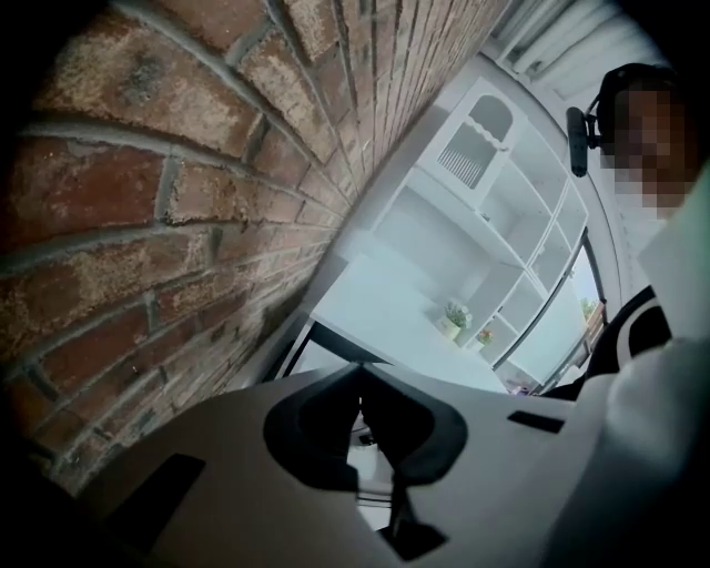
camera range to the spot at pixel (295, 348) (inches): 15.6
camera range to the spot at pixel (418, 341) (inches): 20.7
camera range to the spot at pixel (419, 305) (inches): 36.1
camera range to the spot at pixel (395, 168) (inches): 31.6
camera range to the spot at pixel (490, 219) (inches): 30.0
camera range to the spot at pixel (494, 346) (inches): 30.6
